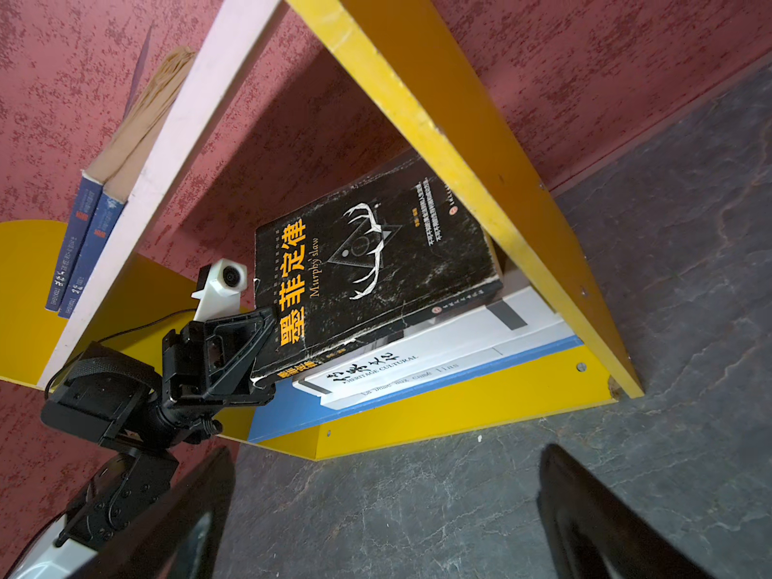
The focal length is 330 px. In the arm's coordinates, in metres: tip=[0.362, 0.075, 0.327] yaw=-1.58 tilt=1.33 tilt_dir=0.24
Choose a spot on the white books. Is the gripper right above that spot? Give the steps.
White books: pixel (425, 351)
Where the gripper would land: (659, 565)
Error right in the picture ≈ -0.064 m
Error up in the picture ≈ 0.118 m
Picture right, in the arm's axes = (cos(yaw), sin(yaw)) = (cos(-1.58), sin(-1.58)) = (-0.009, -1.000)
Picture up, in the arm's axes = (-sin(yaw), cos(yaw)) = (1.000, -0.009)
Move = error right * picture right + error up * picture up = -0.064 * (-0.009, -1.000) + 0.118 * (1.000, -0.009) = (0.119, 0.063) m
New position = tip + move = (0.362, 0.075) + (0.119, 0.063) = (0.481, 0.138) m
Distance to move = sqrt(0.119^2 + 0.063^2) = 0.135 m
Lined up (within 0.02 m)? 0.135 >= 0.02, so no
